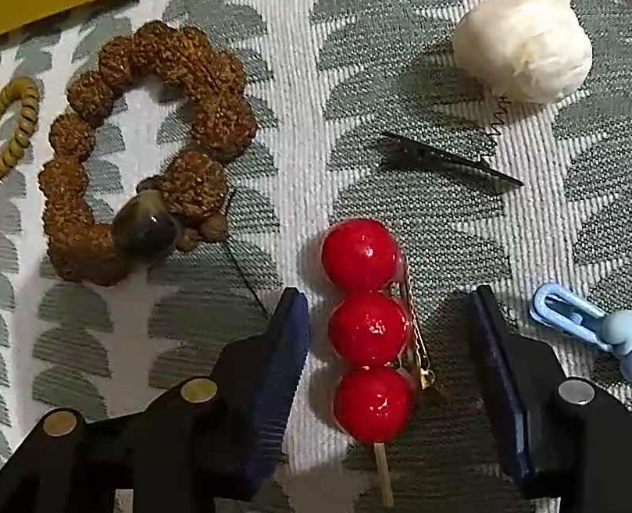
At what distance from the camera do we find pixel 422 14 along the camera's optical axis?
129mm

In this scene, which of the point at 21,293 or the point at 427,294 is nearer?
the point at 427,294

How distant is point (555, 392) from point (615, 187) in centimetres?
6.2

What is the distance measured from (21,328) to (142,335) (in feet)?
0.230

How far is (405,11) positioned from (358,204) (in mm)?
61

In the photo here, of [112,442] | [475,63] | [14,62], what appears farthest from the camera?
[14,62]

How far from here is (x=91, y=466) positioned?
0.240 feet

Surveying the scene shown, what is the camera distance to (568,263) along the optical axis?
10.9cm

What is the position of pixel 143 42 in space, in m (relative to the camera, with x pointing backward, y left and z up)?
(-0.147, 0.062, 0.070)

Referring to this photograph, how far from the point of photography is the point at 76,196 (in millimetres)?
160

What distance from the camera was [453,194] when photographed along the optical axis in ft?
0.400

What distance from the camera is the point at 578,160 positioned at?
0.110 meters

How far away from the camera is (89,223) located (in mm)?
158

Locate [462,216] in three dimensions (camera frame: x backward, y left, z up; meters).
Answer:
(-0.121, -0.038, 0.010)

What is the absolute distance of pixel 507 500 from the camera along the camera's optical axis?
0.102 m

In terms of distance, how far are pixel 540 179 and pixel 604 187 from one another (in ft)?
0.056

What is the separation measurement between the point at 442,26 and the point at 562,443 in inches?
4.56

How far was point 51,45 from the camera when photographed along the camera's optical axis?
206 mm

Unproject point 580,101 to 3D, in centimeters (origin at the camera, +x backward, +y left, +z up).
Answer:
(-11.2, -7.1, 4.1)

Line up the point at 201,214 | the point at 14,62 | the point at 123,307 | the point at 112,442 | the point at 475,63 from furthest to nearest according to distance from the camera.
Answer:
the point at 14,62 > the point at 123,307 > the point at 201,214 > the point at 475,63 > the point at 112,442

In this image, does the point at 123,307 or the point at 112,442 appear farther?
the point at 123,307

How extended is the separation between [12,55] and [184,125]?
6.45 inches

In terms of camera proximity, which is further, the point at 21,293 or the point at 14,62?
the point at 14,62
